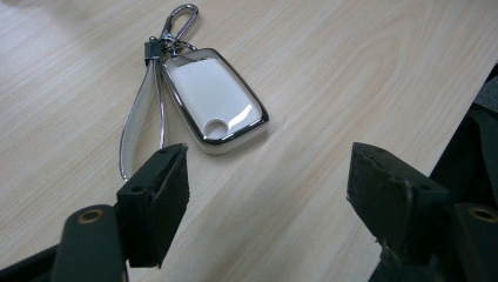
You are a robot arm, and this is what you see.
- In the camera's frame, what displacement brings the glossy white key fob at pixel [222, 108] to where the silver carabiner clip at pixel [168, 44] is? Give left/right, up/down and forward/back.
Options: 3.8 centimeters left, then 4.5 centimeters up, then 2.4 centimeters forward | 3.8 centimeters right, then 4.5 centimeters down, then 2.4 centimeters forward | 3.8 centimeters left, then 4.5 centimeters down, then 2.4 centimeters forward | 3.8 centimeters right, then 4.5 centimeters up, then 2.4 centimeters forward
- 3.8 centimeters left, then 4.5 centimeters up, then 2.4 centimeters forward
- With the gripper camera view in mind, would the glossy white key fob at pixel [222, 108] be wider than 8 centimeters?
Options: No | Yes
- No
